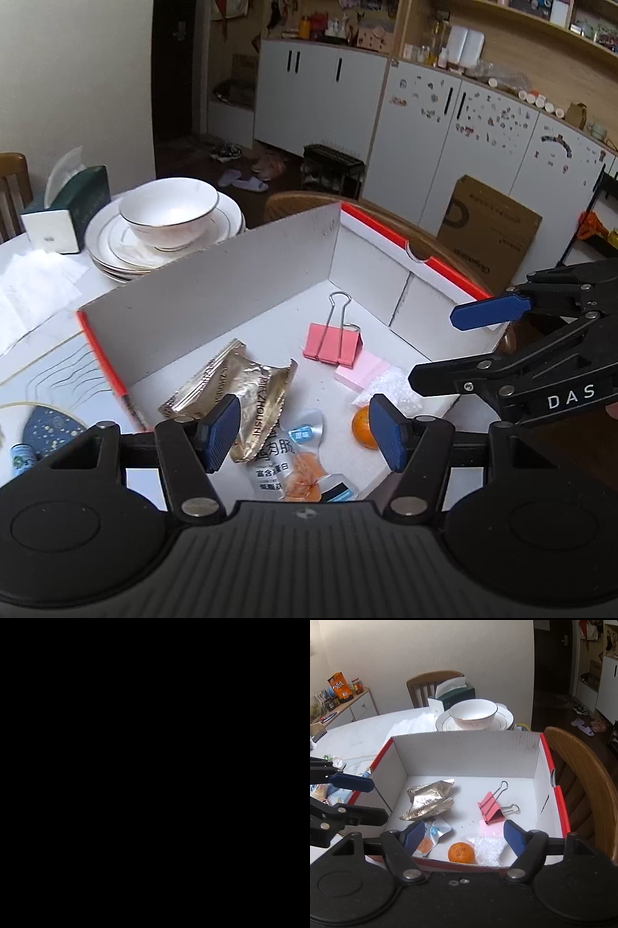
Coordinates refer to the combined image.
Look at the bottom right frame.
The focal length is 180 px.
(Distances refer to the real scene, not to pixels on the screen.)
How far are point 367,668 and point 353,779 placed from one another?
4.518 ft

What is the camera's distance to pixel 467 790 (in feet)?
1.106

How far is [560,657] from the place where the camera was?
6.669 feet

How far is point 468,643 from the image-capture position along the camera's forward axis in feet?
3.128

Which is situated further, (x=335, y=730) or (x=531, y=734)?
(x=335, y=730)

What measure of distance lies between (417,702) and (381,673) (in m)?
0.394

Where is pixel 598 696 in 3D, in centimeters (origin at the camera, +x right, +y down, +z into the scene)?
(177.9, -106.1, 166.9)

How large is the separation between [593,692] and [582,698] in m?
0.373

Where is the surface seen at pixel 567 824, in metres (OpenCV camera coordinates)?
(0.104, 0.050, 0.151)

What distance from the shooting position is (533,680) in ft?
3.602

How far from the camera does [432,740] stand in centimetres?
31.2

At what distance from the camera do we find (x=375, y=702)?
1284mm

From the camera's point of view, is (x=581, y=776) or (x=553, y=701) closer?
(x=581, y=776)

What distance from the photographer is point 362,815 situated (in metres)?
0.136

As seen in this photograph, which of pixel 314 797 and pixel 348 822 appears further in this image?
pixel 314 797

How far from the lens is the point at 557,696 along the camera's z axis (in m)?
2.402

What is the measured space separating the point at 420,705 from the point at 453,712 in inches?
40.25
